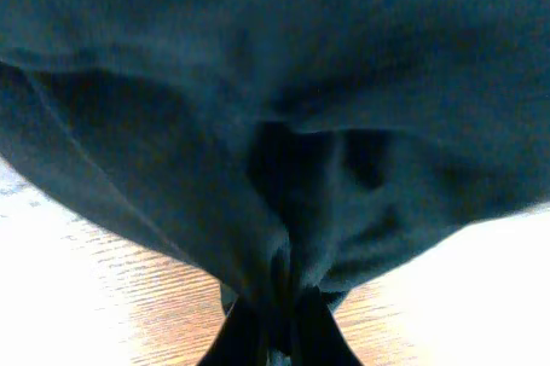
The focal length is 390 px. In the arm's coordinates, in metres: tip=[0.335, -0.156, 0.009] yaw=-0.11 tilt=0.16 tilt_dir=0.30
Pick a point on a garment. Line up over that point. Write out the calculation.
Garment: at (291, 98)
Spot straight below the gripper: (270, 238)
Error right in the picture: about 0.005 m
Error up in the picture: about 0.042 m
Picture right, in the arm's axes = (cos(yaw), sin(yaw)) = (cos(-0.11), sin(-0.11)) = (0.994, -0.110)
Picture up, in the arm's axes = (-sin(yaw), cos(yaw)) = (0.110, 0.994)
Move = error right * picture right + error up * picture up = 0.005 * (0.994, -0.110) + 0.042 * (0.110, 0.994) = (0.010, 0.041) m
New position = tip + move = (0.335, -0.156) + (0.010, 0.041) = (0.345, -0.115) m
Length of the move = sqrt(0.010^2 + 0.041^2) = 0.042 m
Lined up to begin with (within 0.02 m)? 0.042 >= 0.02, so no
